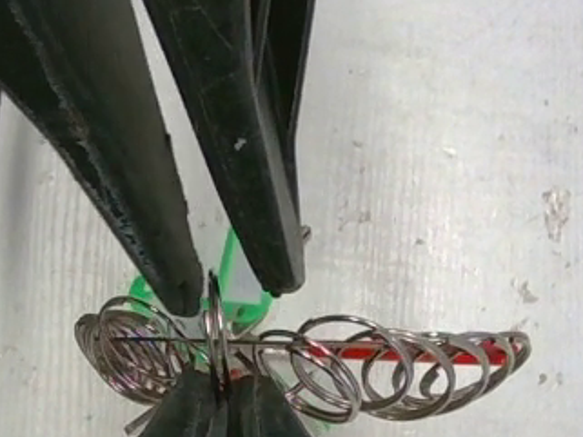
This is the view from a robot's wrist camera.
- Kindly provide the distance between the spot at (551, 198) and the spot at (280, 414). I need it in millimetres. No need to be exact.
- 231mm
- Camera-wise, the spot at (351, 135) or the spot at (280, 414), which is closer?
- the spot at (280, 414)
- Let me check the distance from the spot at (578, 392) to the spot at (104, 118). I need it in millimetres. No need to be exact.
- 238mm
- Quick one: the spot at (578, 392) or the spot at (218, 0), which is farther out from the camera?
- the spot at (578, 392)
